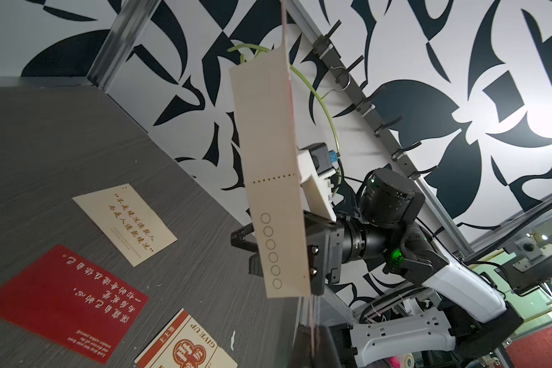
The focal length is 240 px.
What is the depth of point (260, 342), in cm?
51.6
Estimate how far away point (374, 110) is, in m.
0.58
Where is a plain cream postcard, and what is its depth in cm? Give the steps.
Position in the image: (125, 223)
Endpoints: (105, 235), (144, 200)
Apparent span = √((144 − 105)² + (235 − 200)²) = 52 px
True span ≈ 10.0 cm
Distance from the camera = focal length × true span ÷ apparent span = 240 × 10.0 ÷ 52 = 46.2 cm
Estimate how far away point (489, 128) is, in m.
0.60
